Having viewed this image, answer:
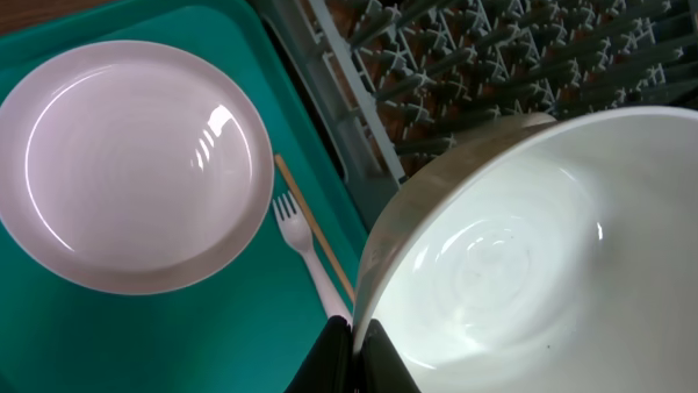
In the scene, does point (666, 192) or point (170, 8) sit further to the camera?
point (170, 8)

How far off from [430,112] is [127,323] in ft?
1.09

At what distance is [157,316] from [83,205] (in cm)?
10.3

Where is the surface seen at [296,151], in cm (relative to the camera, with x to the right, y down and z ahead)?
(-4.7, -4.0, 34.1)

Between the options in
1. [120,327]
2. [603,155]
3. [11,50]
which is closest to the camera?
[603,155]

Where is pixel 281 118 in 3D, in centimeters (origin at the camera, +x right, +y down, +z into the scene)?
(-5.9, -6.9, 33.4)

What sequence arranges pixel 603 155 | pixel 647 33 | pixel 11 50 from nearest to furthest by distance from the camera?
pixel 603 155, pixel 11 50, pixel 647 33

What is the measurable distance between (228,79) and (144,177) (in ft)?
0.33

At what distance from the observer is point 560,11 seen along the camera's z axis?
42.4cm

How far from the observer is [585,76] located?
44.8 cm

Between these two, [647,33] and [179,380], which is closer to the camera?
[179,380]

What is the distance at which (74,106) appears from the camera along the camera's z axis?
272mm

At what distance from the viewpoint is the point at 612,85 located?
1.481ft

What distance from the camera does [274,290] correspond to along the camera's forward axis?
340mm

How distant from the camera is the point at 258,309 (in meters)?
0.34

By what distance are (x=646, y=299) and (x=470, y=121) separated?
23.3 centimetres

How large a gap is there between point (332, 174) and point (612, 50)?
395 millimetres

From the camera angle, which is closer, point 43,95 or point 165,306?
point 43,95

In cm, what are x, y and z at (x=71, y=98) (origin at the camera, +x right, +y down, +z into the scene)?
(-19.9, -7.0, 27.1)

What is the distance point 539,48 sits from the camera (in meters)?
0.42

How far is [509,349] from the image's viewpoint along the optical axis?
13.9cm

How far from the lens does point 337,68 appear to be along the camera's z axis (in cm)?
26.9

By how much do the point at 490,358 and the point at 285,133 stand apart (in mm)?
254
